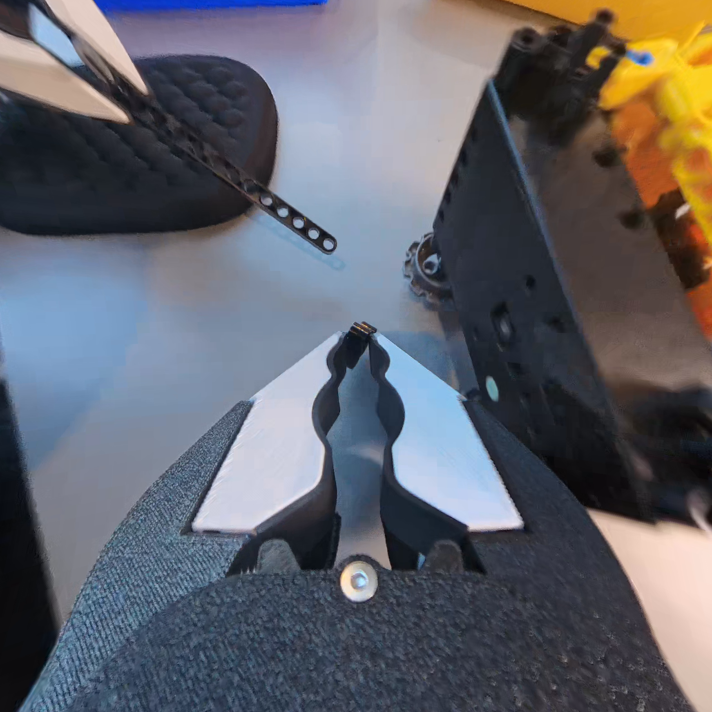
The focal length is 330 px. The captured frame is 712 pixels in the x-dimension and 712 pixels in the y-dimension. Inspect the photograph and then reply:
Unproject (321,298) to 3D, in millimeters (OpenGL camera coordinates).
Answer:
(-19, 31, -182)

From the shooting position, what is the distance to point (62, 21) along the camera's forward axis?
4.80 inches

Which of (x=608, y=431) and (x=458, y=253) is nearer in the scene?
(x=608, y=431)

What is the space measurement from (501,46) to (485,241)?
0.23m

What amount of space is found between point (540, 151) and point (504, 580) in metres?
0.09

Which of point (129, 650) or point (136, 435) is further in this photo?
point (136, 435)

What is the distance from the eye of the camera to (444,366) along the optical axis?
16.4 cm

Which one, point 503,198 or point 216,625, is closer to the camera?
point 216,625

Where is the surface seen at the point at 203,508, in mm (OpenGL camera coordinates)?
(-31, -31, -66)

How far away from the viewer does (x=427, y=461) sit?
7.5cm

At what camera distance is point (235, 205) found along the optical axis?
7.76 inches

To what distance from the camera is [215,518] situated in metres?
0.06

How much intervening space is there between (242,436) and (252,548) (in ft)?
0.10

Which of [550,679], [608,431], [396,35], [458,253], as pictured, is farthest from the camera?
[396,35]

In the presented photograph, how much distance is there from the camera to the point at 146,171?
19.5 centimetres

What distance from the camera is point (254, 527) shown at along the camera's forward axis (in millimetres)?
62

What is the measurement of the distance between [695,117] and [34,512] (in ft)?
0.91

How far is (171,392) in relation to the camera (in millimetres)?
172

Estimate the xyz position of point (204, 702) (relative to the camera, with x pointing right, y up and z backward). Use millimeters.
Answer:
(-18, -42, -39)

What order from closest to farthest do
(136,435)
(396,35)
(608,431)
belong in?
(608,431) → (136,435) → (396,35)

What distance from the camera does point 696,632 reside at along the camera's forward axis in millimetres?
119

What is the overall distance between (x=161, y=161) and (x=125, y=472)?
172 millimetres

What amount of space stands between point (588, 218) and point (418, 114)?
7.75 inches
